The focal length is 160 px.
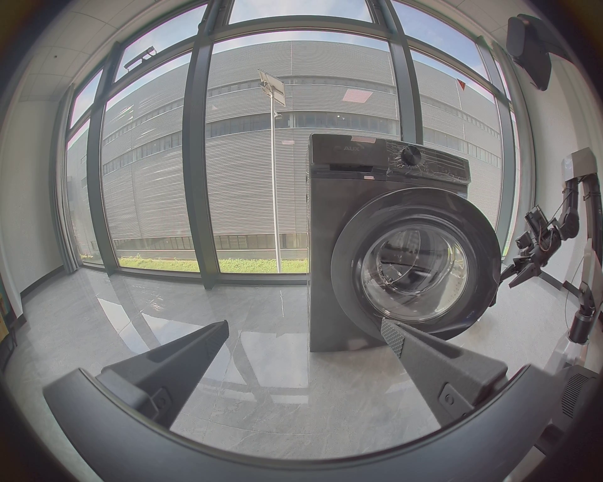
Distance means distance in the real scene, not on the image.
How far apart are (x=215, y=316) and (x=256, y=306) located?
25.2 cm

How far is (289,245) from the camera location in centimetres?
115.2

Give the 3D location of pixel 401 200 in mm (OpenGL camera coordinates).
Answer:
(284, 116, -411)

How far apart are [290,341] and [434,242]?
2.416ft

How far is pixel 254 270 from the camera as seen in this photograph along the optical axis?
1.22 meters

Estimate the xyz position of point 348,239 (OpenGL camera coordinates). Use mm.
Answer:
(126, 4, -429)

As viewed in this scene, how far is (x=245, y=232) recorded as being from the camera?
44.36 inches

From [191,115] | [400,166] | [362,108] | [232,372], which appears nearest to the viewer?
[400,166]

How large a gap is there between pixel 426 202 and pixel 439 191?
0.07 metres

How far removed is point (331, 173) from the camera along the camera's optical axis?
404 mm

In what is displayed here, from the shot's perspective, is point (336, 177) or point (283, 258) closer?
point (336, 177)

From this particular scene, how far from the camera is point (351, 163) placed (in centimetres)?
38.6

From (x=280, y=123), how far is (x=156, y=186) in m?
1.07

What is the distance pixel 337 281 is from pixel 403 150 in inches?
16.81

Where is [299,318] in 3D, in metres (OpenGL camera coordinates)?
(-0.007, -0.428, -0.854)

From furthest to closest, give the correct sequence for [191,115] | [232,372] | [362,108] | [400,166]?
[362,108], [191,115], [232,372], [400,166]

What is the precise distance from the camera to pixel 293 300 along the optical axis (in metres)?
1.00

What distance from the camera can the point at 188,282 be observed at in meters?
1.17

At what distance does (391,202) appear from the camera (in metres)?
0.41

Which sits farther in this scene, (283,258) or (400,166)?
(283,258)

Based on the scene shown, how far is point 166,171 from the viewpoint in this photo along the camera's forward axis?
96.5 cm

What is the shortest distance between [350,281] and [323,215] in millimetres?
214
